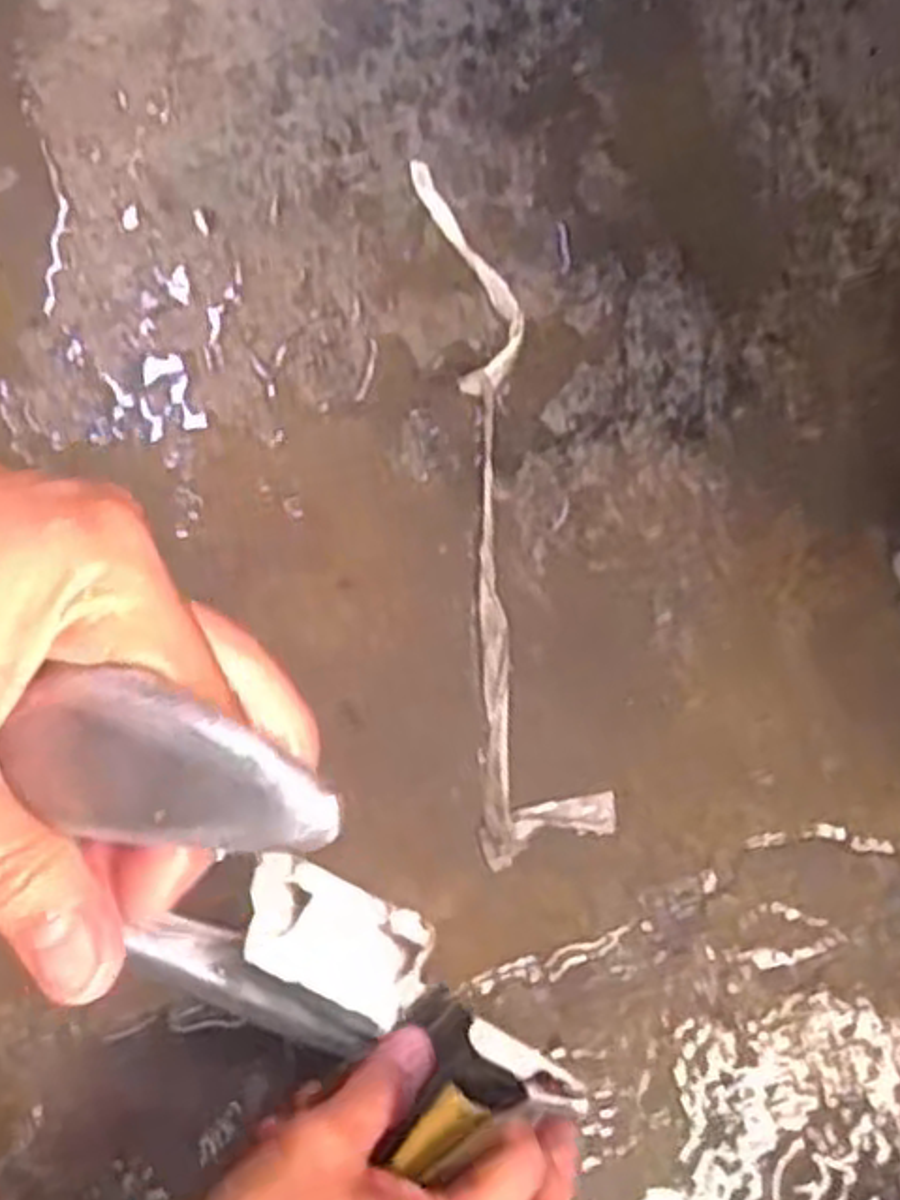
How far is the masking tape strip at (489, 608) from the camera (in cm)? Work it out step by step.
Endpoints: (417, 158), (530, 841)
Physical size ≈ 32.9 cm
Size in the image = √((530 - 417)² + (841 - 158)²) = 692 px
Focal length ≈ 1240 px
Distance = focal length × physical size / size in the image = 1240 × 32.9 / 692 = 59.0 cm
